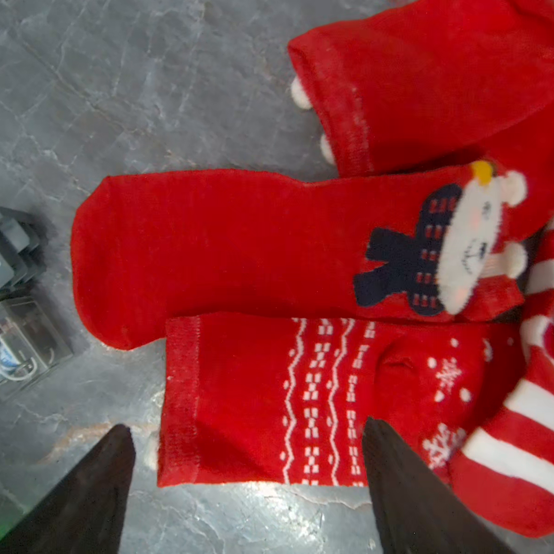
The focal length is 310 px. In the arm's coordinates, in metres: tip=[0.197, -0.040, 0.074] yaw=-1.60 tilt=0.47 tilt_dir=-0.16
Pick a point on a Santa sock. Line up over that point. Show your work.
Santa sock: pixel (436, 83)
Going straight down, the gripper lands at: (238, 383)
Offset right in the image ≈ 0.096 m
Offset up in the image ≈ 0.134 m
Image right, in the arm's axes = (cos(yaw), sin(yaw)) = (cos(-1.60), sin(-1.60)) = (-0.029, -1.000)
Image up, in the arm's axes = (-sin(yaw), cos(yaw)) = (1.000, -0.029)
Move = offset right × image right + offset up × image up = 0.096 × (-0.029, -1.000) + 0.134 × (1.000, -0.029) = (0.131, -0.100) m
New position = tip + move = (0.197, -0.040) + (0.131, -0.100) = (0.328, -0.140) m
Length of the move = √(0.131² + (-0.100)²) = 0.165 m
Lined up to begin with (within 0.02 m)? 0.165 ≥ 0.02, so no
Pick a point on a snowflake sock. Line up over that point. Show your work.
Snowflake sock: pixel (276, 387)
Going straight down, the gripper lands at: (238, 383)
Offset right in the image ≈ 0.018 m
Offset up in the image ≈ -0.003 m
Image right, in the arm's axes = (cos(yaw), sin(yaw)) = (cos(-1.60), sin(-1.60)) = (-0.029, -1.000)
Image up, in the arm's axes = (-sin(yaw), cos(yaw)) = (1.000, -0.029)
Move = offset right × image right + offset up × image up = 0.018 × (-0.029, -1.000) + (-0.003) × (1.000, -0.029) = (-0.004, -0.018) m
New position = tip + move = (0.197, -0.040) + (-0.004, -0.018) = (0.193, -0.058) m
Length of the move = √((-0.004)² + (-0.018)²) = 0.018 m
Lined up to begin with (within 0.02 m)? 0.018 < 0.02, so yes
